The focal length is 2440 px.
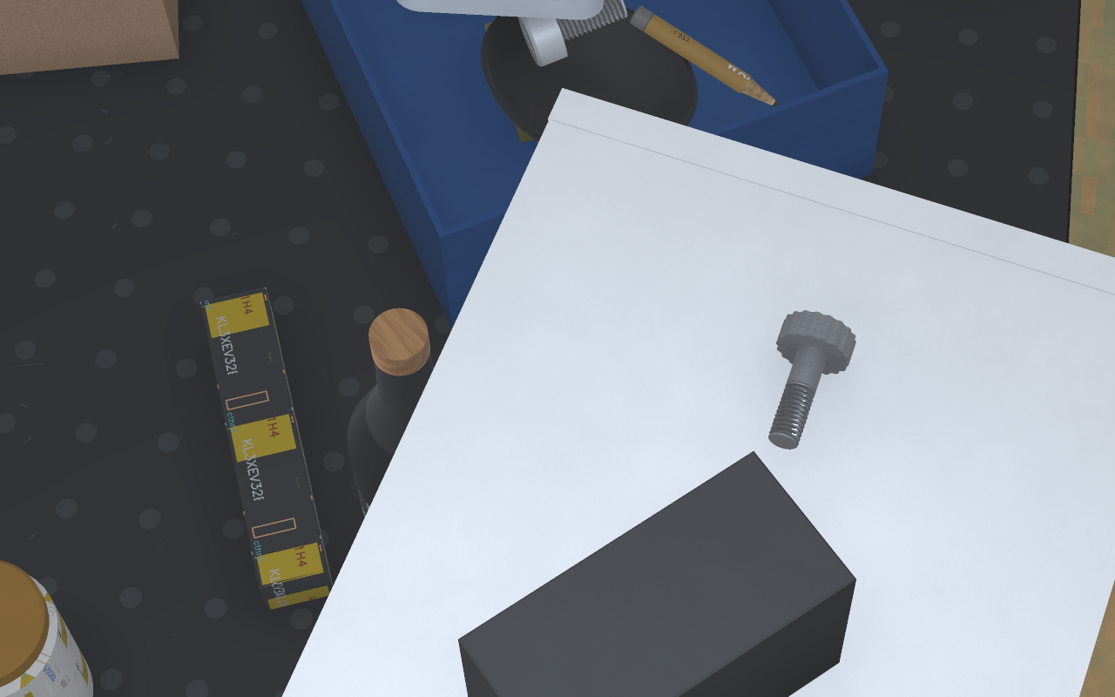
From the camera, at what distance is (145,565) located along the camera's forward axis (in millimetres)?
1503

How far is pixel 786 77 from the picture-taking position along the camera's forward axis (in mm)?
1657

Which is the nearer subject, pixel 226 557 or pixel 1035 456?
pixel 1035 456

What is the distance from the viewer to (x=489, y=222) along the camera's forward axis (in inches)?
58.14

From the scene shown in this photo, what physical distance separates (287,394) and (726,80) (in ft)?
1.17

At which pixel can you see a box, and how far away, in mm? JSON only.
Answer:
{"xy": [266, 450], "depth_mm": 1496}

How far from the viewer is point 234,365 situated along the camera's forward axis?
152.5 centimetres

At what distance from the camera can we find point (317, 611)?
1.49 meters

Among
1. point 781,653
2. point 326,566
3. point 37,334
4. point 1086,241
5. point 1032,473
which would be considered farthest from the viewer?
point 1086,241

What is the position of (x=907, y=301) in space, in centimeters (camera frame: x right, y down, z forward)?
(13.7, -1.9, 95.7)

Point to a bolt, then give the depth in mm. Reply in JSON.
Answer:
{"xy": [557, 30], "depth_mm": 1573}

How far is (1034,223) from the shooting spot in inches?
63.01

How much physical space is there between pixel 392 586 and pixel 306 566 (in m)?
0.56

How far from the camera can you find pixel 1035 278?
96.0 centimetres

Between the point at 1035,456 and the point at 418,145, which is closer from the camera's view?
the point at 1035,456

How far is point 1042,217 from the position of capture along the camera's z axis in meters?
1.60

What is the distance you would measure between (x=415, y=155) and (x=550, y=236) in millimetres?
672

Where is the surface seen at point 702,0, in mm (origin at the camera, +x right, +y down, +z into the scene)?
(100, -241, 1689)

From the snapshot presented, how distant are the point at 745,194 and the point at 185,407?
0.66 metres
